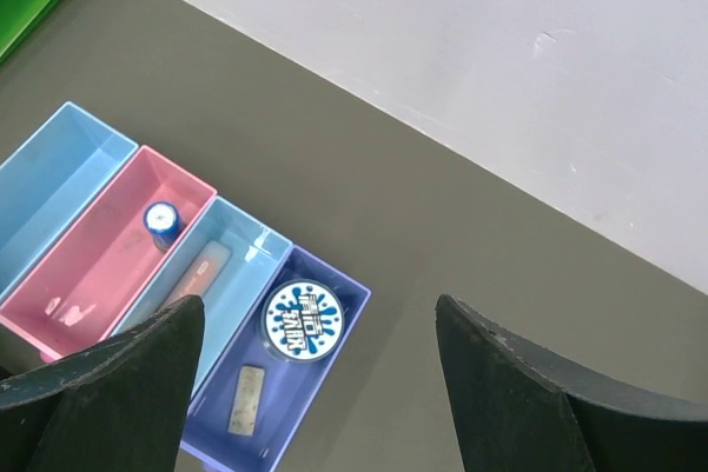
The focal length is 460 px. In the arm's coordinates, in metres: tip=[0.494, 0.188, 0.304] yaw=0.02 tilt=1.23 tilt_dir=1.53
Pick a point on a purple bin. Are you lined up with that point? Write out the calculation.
Purple bin: at (249, 459)
Where the gripper would land if it went straight down: (269, 373)
Error right in the picture: about -0.013 m
Error up in the picture: about -0.069 m
Picture right, in the arm's axes = (cos(yaw), sin(yaw)) = (cos(0.02), sin(0.02)) = (1.000, 0.020)
Picture up, in the arm's axes = (-sin(yaw), cos(yaw)) = (-0.020, 1.000)
Move = error right * picture right + error up * picture up = -0.013 * (1.000, 0.020) + (-0.069) * (-0.020, 1.000) = (-0.012, -0.069) m
New position = tip + move = (0.494, 0.188) + (-0.012, -0.069) = (0.482, 0.119) m
Length of the move = sqrt((-0.012)^2 + (-0.069)^2) = 0.070 m
Lined up (within 0.02 m)? 0.070 >= 0.02, so no
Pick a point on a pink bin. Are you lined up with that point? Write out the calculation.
Pink bin: at (70, 303)
Where the gripper would land if it went straight down: (269, 373)
Error right in the picture: about -0.172 m
Error up in the picture: about 0.053 m
Picture right, in the arm's axes = (cos(yaw), sin(yaw)) = (cos(0.02), sin(0.02)) = (1.000, 0.020)
Picture up, in the arm's axes = (-sin(yaw), cos(yaw)) = (-0.020, 1.000)
Move = error right * picture right + error up * picture up = -0.172 * (1.000, 0.020) + 0.053 * (-0.020, 1.000) = (-0.173, 0.050) m
New position = tip + move = (0.494, 0.188) + (-0.173, 0.050) = (0.321, 0.238) m
Length of the move = sqrt((-0.173)^2 + 0.050^2) = 0.180 m
Lined up (within 0.02 m)? 0.180 >= 0.02, so no
